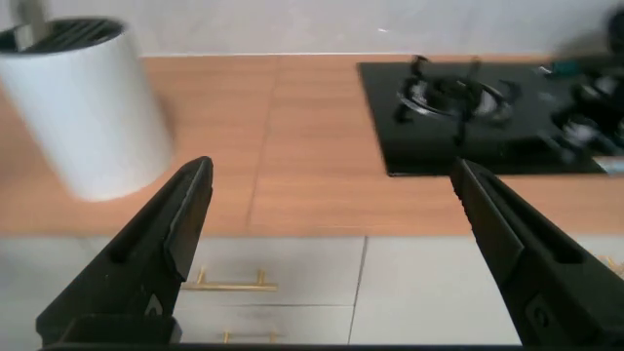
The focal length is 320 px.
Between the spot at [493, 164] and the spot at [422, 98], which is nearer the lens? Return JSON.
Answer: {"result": "spot at [493, 164]"}
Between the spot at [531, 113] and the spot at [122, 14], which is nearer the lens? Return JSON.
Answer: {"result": "spot at [531, 113]"}
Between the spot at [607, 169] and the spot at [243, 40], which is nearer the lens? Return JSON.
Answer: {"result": "spot at [607, 169]"}
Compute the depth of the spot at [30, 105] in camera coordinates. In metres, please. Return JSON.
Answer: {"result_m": 0.324}
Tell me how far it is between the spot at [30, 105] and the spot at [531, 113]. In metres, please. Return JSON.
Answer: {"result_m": 0.760}
